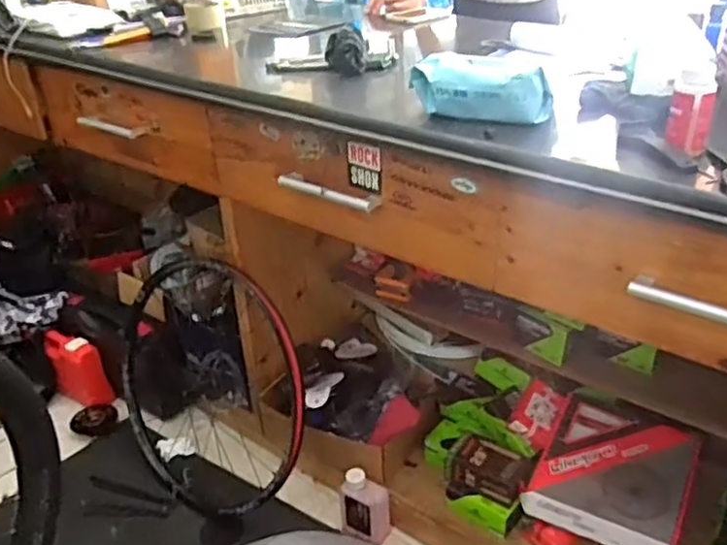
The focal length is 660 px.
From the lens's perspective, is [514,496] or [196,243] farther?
[196,243]

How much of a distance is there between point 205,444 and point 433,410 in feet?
1.653

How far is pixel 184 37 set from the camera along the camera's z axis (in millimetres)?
1492

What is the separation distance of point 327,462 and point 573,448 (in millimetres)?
508

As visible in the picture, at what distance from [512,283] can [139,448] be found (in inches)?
40.43

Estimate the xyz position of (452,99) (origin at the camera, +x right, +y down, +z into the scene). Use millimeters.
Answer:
(119, -229, 873)

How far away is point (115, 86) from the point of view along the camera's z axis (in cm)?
140.3

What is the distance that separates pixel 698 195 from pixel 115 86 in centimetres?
115.9

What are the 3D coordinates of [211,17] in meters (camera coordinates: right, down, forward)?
(-0.350, -0.591, 1.580)

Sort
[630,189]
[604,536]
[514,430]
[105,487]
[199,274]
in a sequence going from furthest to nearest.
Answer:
[199,274] → [105,487] → [514,430] → [604,536] → [630,189]

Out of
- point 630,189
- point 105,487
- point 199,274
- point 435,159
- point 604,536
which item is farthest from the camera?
point 199,274

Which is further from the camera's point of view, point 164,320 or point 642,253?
point 164,320

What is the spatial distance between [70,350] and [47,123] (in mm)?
558

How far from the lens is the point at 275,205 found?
47.04 inches

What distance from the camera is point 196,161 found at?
129.4 cm

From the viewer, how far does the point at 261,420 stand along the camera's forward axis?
4.894 ft

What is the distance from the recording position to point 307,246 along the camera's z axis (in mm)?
1537

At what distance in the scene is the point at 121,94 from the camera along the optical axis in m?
1.390

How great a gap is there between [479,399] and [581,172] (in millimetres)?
679

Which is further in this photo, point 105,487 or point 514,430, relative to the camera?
point 105,487

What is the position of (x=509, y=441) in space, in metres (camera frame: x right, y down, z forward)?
(0.289, 0.335, 1.286)

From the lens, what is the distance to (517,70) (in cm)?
85.0

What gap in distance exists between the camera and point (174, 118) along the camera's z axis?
1.274 m
